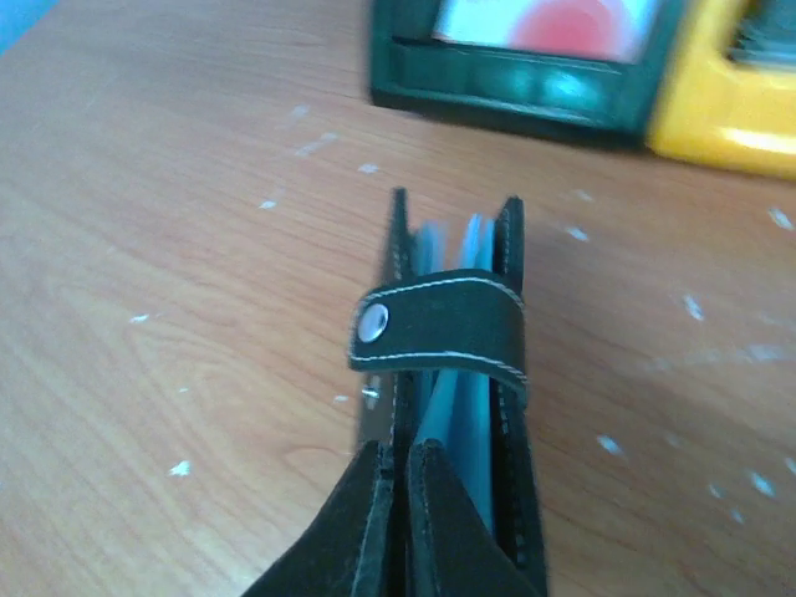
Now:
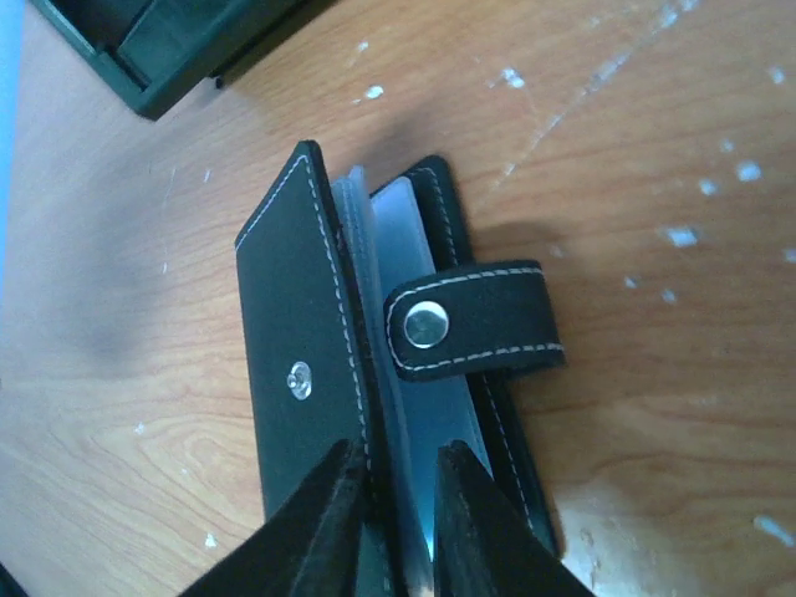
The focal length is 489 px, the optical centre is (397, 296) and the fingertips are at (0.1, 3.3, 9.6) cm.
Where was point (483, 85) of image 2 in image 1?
[668, 296]
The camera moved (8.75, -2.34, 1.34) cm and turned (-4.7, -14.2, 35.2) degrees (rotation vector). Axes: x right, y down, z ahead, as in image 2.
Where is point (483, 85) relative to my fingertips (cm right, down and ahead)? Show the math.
Same point in image 1: (668, 296)
Lens distortion: small
Without the rotation = (668, 296) rotated by (4.7, 14.2, -35.2) degrees = (777, 24)
Disparity in x = 777 - 483 = 294 px
Pixels from centre = 777 - 397 = 380 px
Depth = (focal length * move right - pixels from centre * move ahead) / disparity = (489 * 8.75 - 380 * 1.34) / 294 = (4278.75 - 509.2) / 294 = 3769.55 / 294 = 12.8 cm
Right of the camera = (x - centre x) * depth / focal length = (483 - 397) * 12.8 / 489 = 2.3 cm
Down from the camera = (y - centre y) * depth / focal length = (85 - 296) * 12.8 / 489 = -5.5 cm
From the fingertips = (right, down, depth) - fingertips = (2.3, -5.5, 12.8) - (0.1, 3.3, 9.6) = (2.2, -8.8, 3.2) cm
Is that point where the fingertips would close? no
